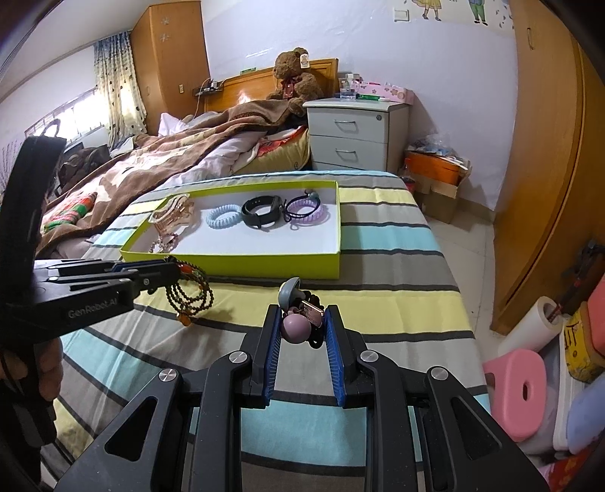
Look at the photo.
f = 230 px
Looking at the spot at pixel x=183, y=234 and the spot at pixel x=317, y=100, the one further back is the spot at pixel x=317, y=100.
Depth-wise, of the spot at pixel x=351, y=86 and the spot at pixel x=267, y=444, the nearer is the spot at pixel x=267, y=444.
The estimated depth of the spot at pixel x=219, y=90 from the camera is 161.1 cm.
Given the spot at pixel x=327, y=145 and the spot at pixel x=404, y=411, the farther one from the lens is the spot at pixel x=327, y=145.
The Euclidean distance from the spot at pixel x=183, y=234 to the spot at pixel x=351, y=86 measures 120.1 cm.
